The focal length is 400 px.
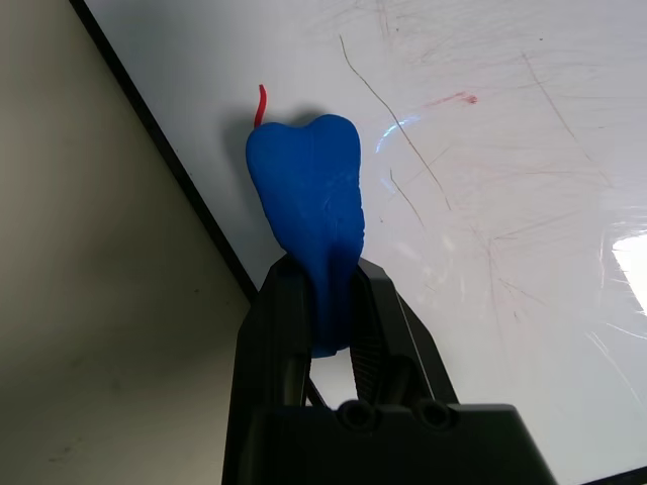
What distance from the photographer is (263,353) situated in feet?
0.279

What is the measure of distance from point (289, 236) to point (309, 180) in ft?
0.060

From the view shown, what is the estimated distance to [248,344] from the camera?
0.087 meters

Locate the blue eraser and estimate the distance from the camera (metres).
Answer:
(308, 202), 0.117 metres

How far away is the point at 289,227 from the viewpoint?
115 millimetres

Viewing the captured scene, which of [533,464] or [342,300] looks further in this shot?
[342,300]

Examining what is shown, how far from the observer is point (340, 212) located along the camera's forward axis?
119mm

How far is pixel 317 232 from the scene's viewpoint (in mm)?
116

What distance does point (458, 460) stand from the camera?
0.196 feet

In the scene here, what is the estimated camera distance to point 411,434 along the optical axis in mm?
64

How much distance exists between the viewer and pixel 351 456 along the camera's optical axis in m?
0.060

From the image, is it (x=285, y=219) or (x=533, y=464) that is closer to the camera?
(x=533, y=464)

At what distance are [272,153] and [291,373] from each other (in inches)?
2.55

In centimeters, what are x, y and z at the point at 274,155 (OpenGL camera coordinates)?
(-1.3, 2.6, -11.8)

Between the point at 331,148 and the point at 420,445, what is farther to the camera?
the point at 331,148

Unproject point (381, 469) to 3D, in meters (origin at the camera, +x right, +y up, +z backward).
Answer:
(0.009, -0.033, -0.058)

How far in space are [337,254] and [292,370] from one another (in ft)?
0.139

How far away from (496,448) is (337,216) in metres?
0.073
